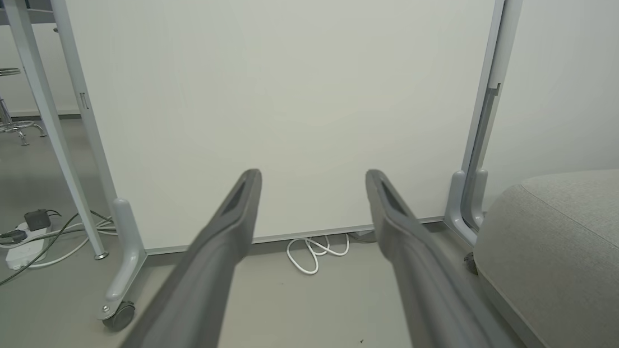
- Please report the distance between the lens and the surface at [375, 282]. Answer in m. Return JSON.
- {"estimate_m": 0.760}
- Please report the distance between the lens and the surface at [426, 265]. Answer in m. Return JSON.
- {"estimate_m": 0.063}
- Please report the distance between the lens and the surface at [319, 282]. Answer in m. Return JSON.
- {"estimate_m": 0.768}
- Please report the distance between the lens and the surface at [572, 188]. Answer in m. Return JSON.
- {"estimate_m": 0.482}
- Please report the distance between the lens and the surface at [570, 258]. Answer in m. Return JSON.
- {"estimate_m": 0.411}
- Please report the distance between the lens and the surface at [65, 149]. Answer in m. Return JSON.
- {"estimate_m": 0.768}
